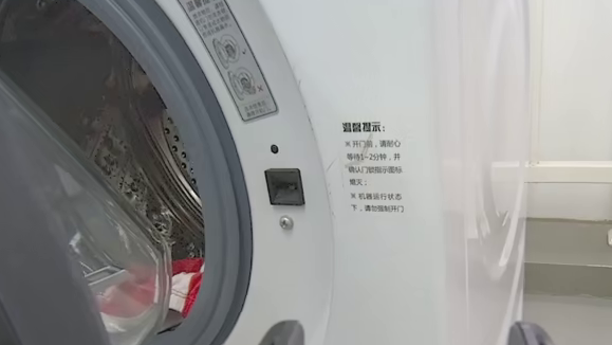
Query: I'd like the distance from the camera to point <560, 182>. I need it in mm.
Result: It's 972 mm away.
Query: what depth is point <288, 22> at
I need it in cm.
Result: It's 25.8 cm away.
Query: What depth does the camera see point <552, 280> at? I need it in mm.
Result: 928 mm or so.
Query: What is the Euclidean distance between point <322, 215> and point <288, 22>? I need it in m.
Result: roughly 0.105 m
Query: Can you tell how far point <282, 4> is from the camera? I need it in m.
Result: About 0.257 m from the camera.
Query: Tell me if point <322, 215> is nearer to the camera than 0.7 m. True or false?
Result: True
